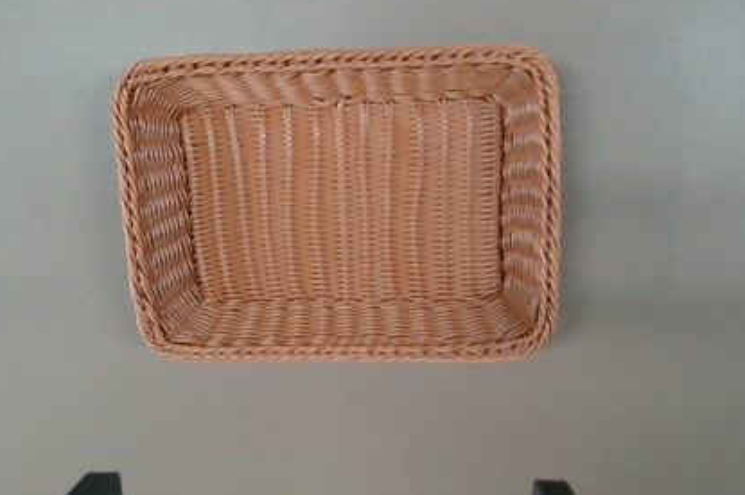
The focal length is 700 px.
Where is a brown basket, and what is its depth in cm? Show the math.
Location: (333, 203)
Endpoints: (122, 203), (559, 203)
Span in pixels = 559 - 122 = 437 px
Physical span: about 34.4 cm
Depth = focal length * physical span / span in pixels = 700 * 34.4 / 437 = 55.1 cm
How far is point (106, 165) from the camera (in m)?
0.612
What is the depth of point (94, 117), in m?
0.604
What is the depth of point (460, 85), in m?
0.556
